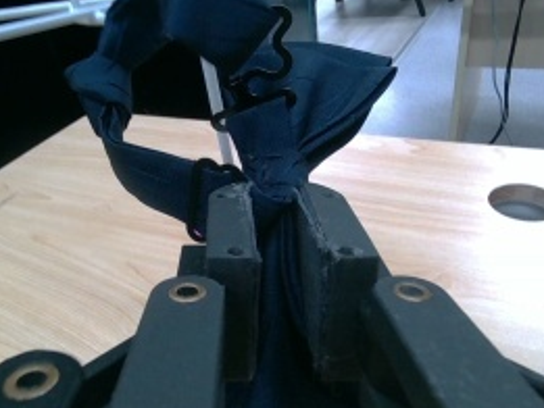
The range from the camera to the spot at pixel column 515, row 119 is 171.4cm.
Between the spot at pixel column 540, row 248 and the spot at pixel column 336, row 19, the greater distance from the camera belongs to the spot at pixel column 336, row 19.
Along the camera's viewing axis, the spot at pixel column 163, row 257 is 35.6cm out.
